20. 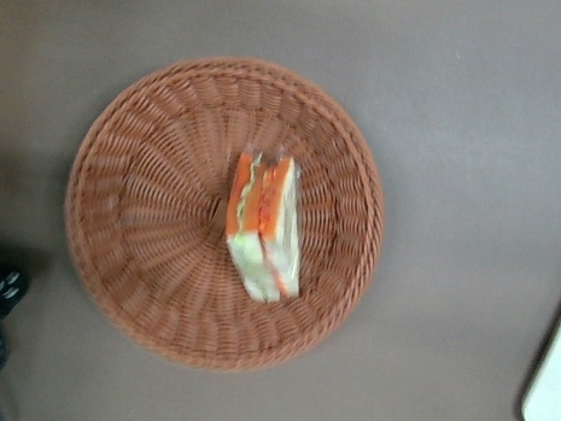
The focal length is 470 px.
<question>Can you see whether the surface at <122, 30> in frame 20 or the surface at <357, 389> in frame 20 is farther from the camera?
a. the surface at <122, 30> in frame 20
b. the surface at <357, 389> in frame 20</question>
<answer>b.</answer>
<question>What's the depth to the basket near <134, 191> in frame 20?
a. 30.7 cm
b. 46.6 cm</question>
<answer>b.</answer>
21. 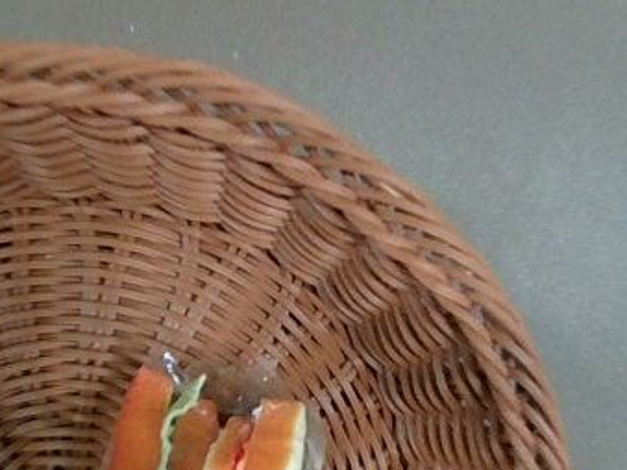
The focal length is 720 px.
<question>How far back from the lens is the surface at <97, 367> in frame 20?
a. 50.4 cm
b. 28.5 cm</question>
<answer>a.</answer>
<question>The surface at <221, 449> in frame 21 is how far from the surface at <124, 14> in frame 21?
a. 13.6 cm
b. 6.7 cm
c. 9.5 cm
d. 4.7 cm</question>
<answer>a.</answer>
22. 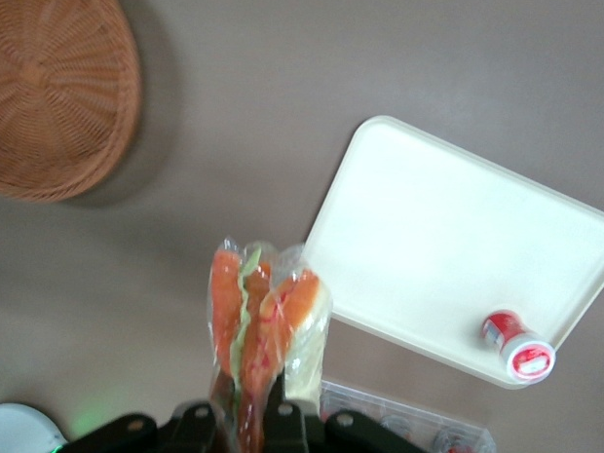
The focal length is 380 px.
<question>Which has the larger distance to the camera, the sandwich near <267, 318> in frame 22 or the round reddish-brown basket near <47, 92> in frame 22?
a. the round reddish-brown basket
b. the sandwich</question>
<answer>a.</answer>
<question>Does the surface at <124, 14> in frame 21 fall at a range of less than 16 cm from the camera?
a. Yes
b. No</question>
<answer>b.</answer>
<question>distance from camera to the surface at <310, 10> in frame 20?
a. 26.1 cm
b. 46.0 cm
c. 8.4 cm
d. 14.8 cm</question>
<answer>b.</answer>
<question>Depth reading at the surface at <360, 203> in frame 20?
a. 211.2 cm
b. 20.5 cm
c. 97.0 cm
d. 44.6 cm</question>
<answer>d.</answer>
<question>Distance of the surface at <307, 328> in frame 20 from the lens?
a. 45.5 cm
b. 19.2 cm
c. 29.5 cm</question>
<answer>a.</answer>
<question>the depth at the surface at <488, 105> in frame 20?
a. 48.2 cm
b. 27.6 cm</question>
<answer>a.</answer>
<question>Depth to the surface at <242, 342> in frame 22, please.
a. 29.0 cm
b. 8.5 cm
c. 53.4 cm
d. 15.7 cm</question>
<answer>d.</answer>
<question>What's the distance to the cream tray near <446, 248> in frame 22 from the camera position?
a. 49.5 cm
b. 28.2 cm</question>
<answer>a.</answer>
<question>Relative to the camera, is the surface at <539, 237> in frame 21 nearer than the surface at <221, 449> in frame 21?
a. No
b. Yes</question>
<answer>a.</answer>
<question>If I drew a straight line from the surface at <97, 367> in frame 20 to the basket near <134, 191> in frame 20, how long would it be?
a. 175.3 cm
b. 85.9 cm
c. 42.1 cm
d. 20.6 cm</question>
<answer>d.</answer>
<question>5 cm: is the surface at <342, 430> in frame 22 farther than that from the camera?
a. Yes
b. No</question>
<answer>a.</answer>
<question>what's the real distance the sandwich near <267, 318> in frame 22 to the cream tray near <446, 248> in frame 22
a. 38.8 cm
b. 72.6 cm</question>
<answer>a.</answer>
